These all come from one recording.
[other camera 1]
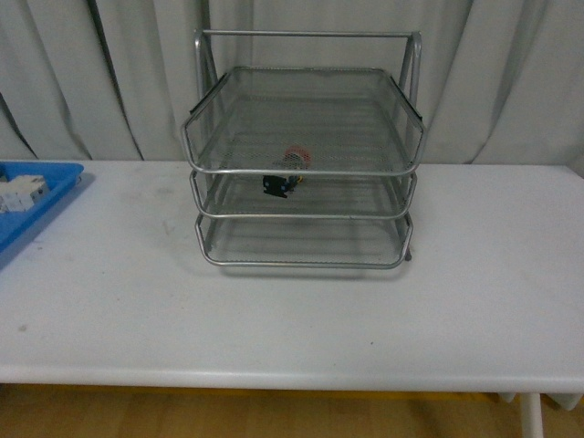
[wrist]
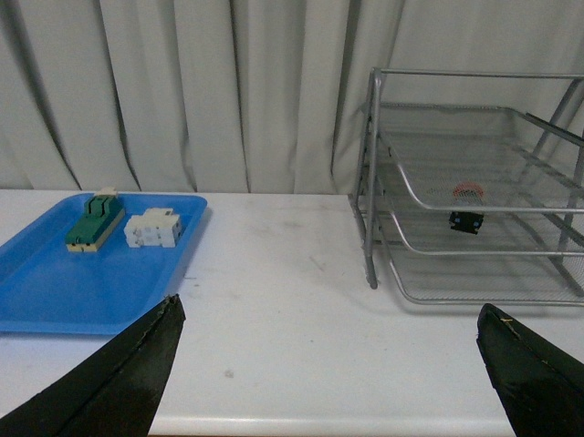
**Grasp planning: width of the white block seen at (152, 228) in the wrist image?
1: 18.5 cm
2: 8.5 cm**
2

